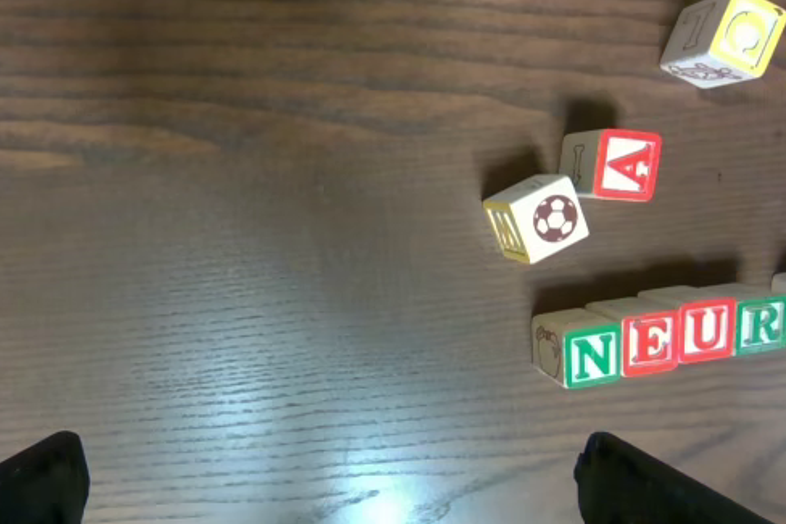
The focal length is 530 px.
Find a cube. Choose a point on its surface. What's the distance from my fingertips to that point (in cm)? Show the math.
Where the fingertips would meet: at (322, 463), depth ≈ 9.5 cm
Cube: at (727, 34), depth ≈ 22.7 cm
Forward = object depth - fingertip depth = 22.7 - 9.5 = 13.2 cm
Right of the fingertips ≈ 17.6 cm
Down from the fingertips ≈ -14.0 cm
Straight-line distance = sqrt(forward^2 + right^2 + down^2) = sqrt(13.2^2 + 17.6^2 + (-14.0)^2) = 26.1 cm
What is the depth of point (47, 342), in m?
0.243
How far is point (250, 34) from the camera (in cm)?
23.1
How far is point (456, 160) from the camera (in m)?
0.252
